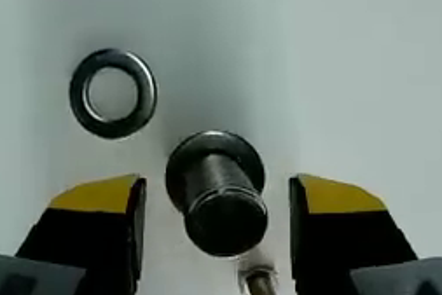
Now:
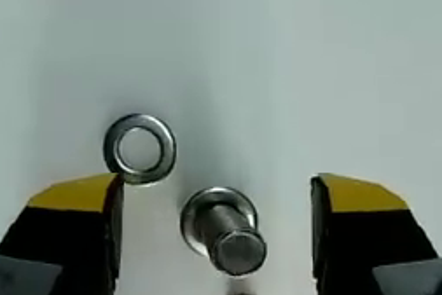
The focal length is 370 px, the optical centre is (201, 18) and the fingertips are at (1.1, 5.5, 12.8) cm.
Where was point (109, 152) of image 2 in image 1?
[76, 97]
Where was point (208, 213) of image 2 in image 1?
[200, 166]
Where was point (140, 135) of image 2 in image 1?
[114, 75]
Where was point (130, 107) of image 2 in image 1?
[101, 43]
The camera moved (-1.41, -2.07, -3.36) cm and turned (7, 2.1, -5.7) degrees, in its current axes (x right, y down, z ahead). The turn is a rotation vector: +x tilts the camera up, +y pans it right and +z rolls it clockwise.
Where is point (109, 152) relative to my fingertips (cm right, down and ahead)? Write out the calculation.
In image 1: (76, 97)
Lens distortion: noticeable, but triangulation still works here
Without the rotation = (76, 97) rotated by (-7, -2.1, 5.7) degrees = (46, 133)
Disparity in x = 46 - 109 = -63 px
Pixels from centre = 46 - 201 = -155 px
Depth = (focal length × move right - pixels from centre × move ahead) / disparity = (370 × (-1.41) - (-155) × (-3.36)) / (-63) = (-521.7 - 520.8) / (-63) = -1042.5 / (-63) = 16.5 cm
Right of the camera ≈ -4.4 cm
Down from the camera ≈ 6.4 cm
Offset = (right, down, depth) - fingertips = (-4.4, 6.4, 16.5) - (1.1, 5.5, 12.8) = (-5.5, 0.9, 3.7) cm
Between the fingers? no
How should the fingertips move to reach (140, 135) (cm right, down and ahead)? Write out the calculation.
In image 1: (114, 75)
Lens distortion: small
Without the rotation = (114, 75) rotated by (-7, -2.1, 5.7) degrees = (89, 113)
Disparity in x = 89 - 140 = -51 px
Pixels from centre = 89 - 201 = -112 px
Depth = (focal length × move right - pixels from centre × move ahead) / disparity = (370 × (-1.41) - (-112) × (-3.36)) / (-51) = (-521.7 - 376.32) / (-51) = -898.02 / (-51) = 17.6 cm
Right of the camera ≈ -3.0 cm
Down from the camera ≈ 5.8 cm
Offset = (right, down, depth) - fingertips = (-3.0, 5.8, 17.6) - (1.1, 5.5, 12.8) = (-4.1, 0.3, 4.8) cm
Between the fingers? no
